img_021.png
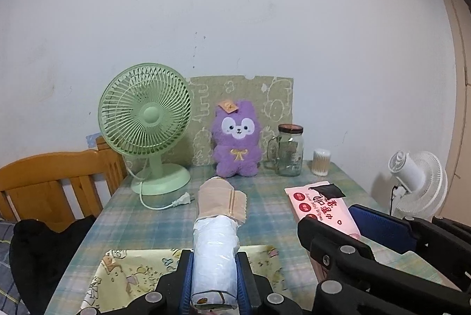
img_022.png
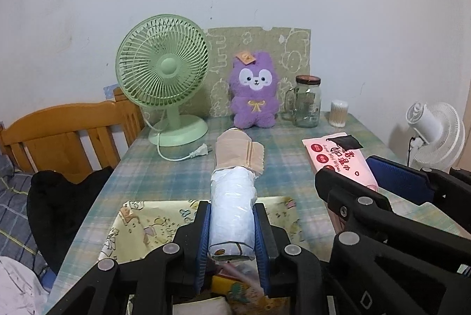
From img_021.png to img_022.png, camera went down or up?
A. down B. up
A.
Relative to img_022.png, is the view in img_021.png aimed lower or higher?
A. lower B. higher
B.
